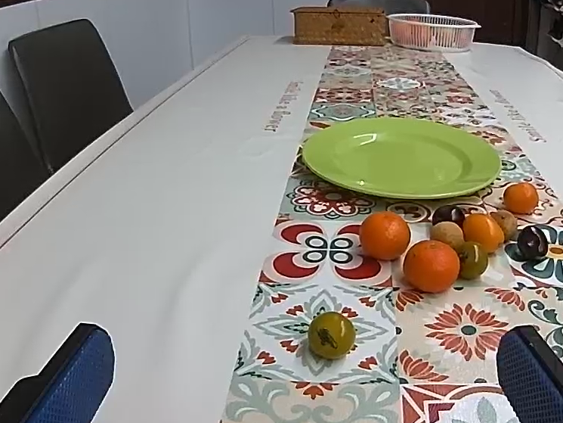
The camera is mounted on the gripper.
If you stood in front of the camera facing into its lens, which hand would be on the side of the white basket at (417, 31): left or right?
left
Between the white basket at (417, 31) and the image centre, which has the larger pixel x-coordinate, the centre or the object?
the object
